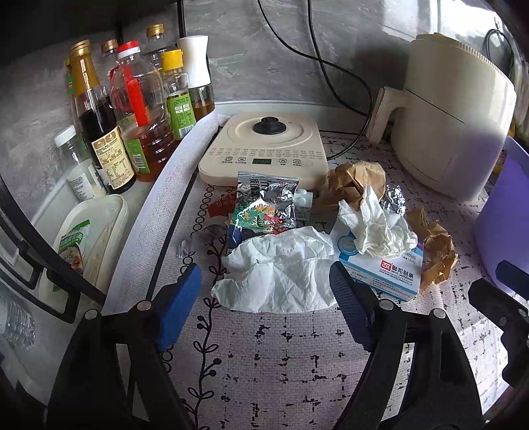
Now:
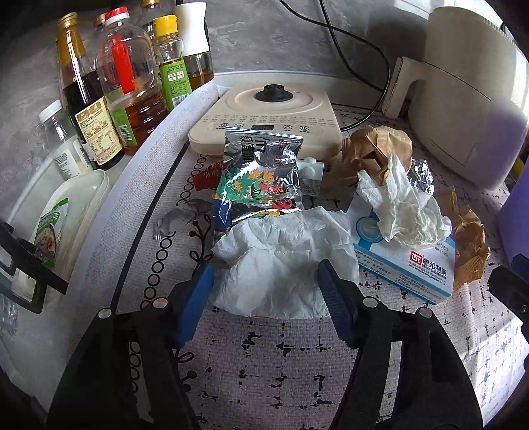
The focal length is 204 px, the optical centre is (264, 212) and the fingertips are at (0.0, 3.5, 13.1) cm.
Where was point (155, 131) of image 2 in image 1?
[168, 162]
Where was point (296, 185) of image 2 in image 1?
[293, 217]
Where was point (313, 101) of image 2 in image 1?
[304, 133]
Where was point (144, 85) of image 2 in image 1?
[156, 119]
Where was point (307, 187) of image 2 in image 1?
[300, 212]
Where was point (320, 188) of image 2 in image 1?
[310, 213]
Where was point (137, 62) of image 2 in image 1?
[146, 92]
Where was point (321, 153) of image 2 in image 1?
[312, 183]
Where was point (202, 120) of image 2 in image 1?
[208, 152]
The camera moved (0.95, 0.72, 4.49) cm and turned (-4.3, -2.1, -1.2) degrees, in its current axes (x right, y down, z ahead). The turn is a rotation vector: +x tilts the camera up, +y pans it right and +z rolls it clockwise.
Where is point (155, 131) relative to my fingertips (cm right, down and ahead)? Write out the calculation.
Match in image 1: (168, 162)
Lens distortion: too large to triangulate
Estimated depth ~ 19.9 cm
Right of the camera ~ -12.6 cm
Down from the camera ~ -9.4 cm
From the fingertips = (right, down, depth) - fingertips = (-12.6, -9.4, 19.9) - (0.0, 3.5, 13.1) = (-12.6, -12.9, 6.8) cm
If I closed now, would that point be between the fingertips? no
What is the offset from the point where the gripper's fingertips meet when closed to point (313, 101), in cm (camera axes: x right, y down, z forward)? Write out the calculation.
Match in image 1: (304, 133)
Lens distortion: too large to triangulate
Estimated depth ~ 25.9 cm
Right of the camera ~ 7.2 cm
Down from the camera ~ -16.1 cm
From the fingertips = (right, down, depth) - fingertips = (7.2, -16.1, 25.9) - (0.0, 3.5, 13.1) = (7.2, -19.6, 12.8) cm
If I closed now, would that point be between the fingertips? no
